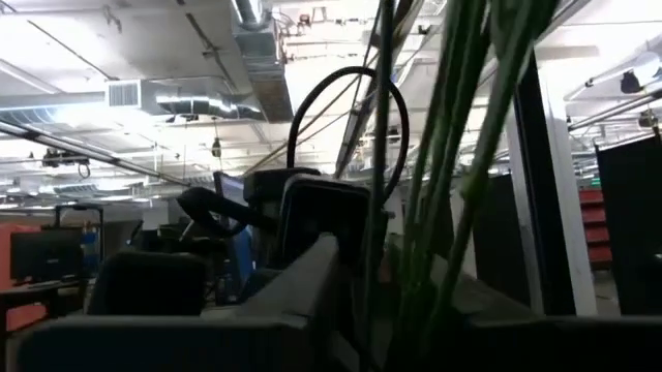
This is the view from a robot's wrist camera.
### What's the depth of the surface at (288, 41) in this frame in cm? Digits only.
311

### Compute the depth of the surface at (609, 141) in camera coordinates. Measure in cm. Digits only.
467

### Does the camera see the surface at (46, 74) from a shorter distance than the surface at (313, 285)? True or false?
False.

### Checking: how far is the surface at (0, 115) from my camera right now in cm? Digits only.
348

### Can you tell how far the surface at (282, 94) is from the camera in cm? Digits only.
348

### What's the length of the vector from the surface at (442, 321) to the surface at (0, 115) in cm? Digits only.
496

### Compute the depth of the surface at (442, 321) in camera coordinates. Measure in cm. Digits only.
7

